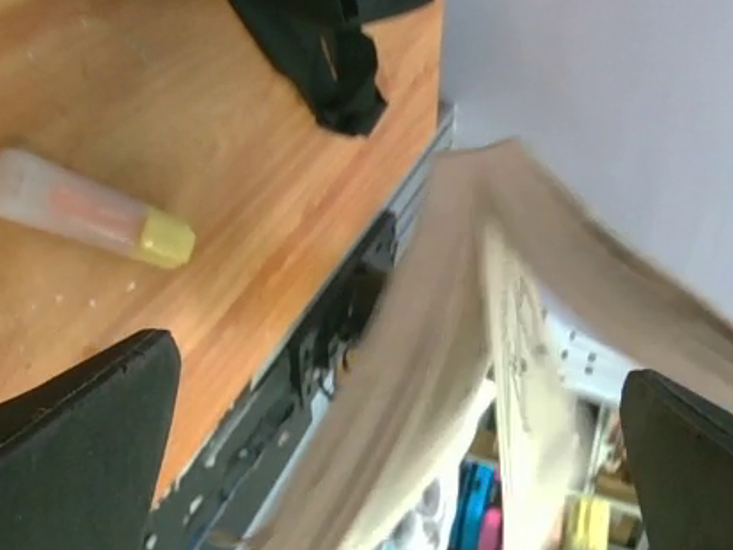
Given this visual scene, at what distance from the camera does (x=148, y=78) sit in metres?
0.331

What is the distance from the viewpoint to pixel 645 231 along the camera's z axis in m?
0.856

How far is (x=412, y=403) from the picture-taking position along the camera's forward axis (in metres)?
0.209

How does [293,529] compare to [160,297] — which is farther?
[160,297]

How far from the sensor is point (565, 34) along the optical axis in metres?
0.768

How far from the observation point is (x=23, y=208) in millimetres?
266

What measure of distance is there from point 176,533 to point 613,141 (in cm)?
59.7

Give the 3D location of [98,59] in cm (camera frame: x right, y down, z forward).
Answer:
(-10.4, -8.3, 30.0)

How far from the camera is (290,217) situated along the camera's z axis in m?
0.506

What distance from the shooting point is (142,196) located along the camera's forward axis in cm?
34.8

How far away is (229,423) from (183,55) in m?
0.239

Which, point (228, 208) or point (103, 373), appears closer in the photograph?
point (103, 373)

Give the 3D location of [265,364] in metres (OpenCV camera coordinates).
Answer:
(-0.068, 0.061, 0.523)

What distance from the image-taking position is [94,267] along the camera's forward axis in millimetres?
326

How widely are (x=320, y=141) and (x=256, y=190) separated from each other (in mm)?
88

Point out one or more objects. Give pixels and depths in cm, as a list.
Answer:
- yellow cap (165, 238): 34.0 cm

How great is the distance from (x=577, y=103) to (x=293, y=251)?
1.398 ft

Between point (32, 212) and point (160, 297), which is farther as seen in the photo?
point (160, 297)
